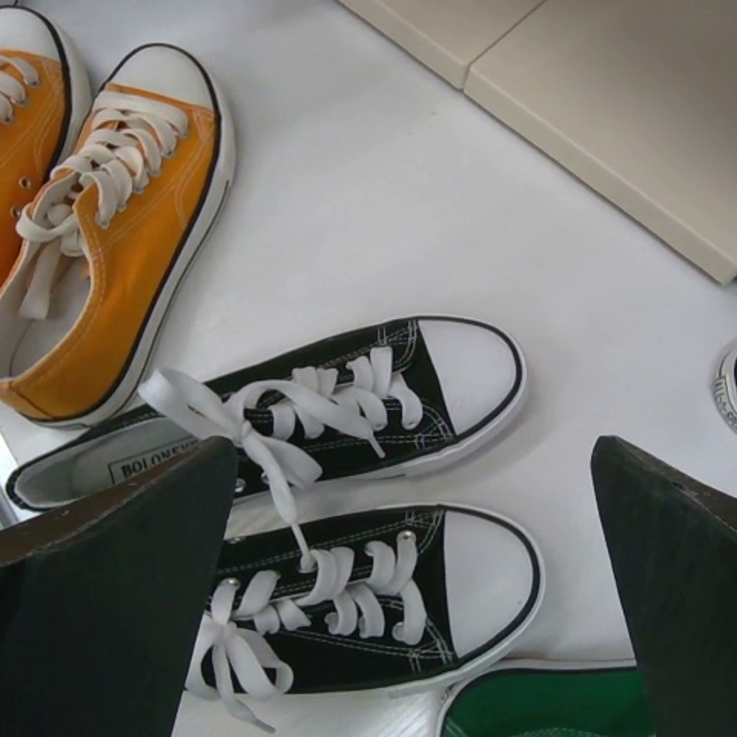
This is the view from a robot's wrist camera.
Prompt: From the camera's view, does putting your hand on the right side of the orange shoe near <114, 229> and pushing move the orange shoe near <114, 229> toward the green shoe near <524, 697>?
Response: no

Prompt: Someone directly in front of the camera, looking back at it, wants to face the green shoe near <524, 697>. Should they turn right or left?
Response: left

Prompt: Should a gripper that must stay clear of the orange shoe near <114, 229> avoid moving left from the black shoe near <442, 380>, as seen by the camera?
Response: yes

